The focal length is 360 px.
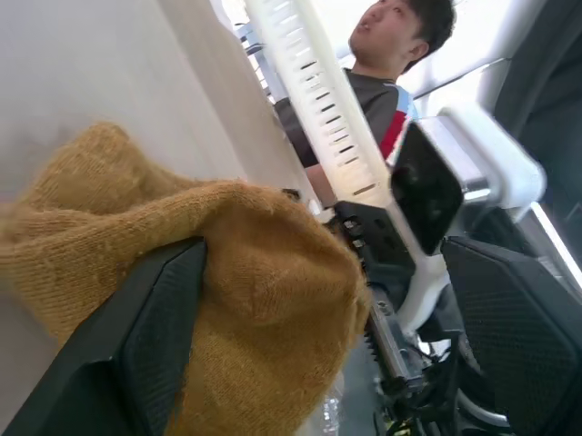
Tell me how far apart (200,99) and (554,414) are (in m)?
0.288

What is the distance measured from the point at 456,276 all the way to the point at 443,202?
3.1 cm

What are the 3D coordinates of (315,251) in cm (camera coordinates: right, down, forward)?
(0.7, 0.9, 10.6)

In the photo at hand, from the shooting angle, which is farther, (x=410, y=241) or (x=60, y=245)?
(x=410, y=241)

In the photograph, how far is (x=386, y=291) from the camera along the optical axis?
14.9 cm

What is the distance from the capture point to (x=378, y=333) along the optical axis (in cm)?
13.3

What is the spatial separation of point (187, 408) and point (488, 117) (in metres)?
0.130

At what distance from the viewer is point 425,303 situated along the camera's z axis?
15.0 cm

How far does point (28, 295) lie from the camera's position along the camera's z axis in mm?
76

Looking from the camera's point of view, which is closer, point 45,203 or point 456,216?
point 45,203

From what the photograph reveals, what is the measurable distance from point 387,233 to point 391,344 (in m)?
0.049

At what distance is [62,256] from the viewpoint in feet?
0.243

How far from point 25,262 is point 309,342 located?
7.3 centimetres

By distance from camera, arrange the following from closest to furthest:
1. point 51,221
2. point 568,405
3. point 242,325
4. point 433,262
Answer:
point 568,405, point 51,221, point 242,325, point 433,262

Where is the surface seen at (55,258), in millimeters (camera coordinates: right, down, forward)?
(-49, 8, 74)

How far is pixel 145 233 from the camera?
82 millimetres

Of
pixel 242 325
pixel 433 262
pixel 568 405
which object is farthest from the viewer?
pixel 433 262

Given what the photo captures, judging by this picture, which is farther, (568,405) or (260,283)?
(260,283)

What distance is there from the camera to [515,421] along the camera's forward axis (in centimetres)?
6.8

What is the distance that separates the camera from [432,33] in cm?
88.6

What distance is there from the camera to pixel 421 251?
0.146 m

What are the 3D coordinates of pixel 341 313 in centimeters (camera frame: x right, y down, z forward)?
(1.5, 2.8, 10.4)

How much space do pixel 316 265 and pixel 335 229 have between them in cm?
7.1
